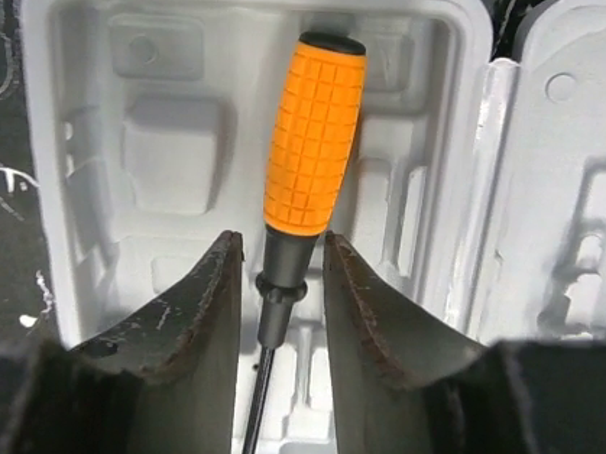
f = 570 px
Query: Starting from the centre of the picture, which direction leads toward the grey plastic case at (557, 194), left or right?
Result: right
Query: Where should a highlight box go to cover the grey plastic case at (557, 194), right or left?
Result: right
